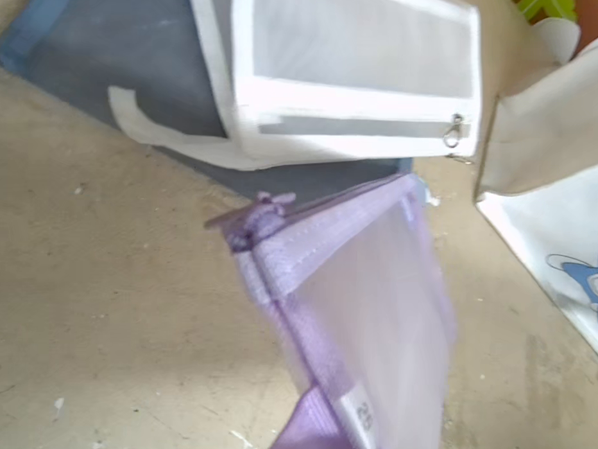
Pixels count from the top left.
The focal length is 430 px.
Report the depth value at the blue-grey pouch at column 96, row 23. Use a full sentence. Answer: The depth at the blue-grey pouch at column 96, row 23 is 8.3 inches.
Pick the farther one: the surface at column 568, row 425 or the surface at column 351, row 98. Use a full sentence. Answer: Seen from the camera, of the surface at column 568, row 425 and the surface at column 351, row 98 the further one is the surface at column 568, row 425.
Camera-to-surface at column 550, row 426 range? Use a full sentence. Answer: The distance from the camera to the surface at column 550, row 426 is 14.4 inches.
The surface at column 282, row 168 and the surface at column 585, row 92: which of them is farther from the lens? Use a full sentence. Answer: Of the surface at column 282, row 168 and the surface at column 585, row 92, the one farther from the camera is the surface at column 585, row 92.
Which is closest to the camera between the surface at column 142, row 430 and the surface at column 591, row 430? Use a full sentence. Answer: The nearer to the camera, of the surface at column 142, row 430 and the surface at column 591, row 430, is the surface at column 142, row 430.
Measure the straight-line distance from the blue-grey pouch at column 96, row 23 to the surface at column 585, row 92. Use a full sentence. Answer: Going straight from the blue-grey pouch at column 96, row 23 to the surface at column 585, row 92 covers 15.0 inches.
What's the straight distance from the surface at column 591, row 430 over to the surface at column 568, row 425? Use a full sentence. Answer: The vector from the surface at column 591, row 430 to the surface at column 568, row 425 has a length of 2.3 inches.
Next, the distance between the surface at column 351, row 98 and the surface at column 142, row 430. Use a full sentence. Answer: The segment joining the surface at column 351, row 98 and the surface at column 142, row 430 has a length of 7.3 inches.
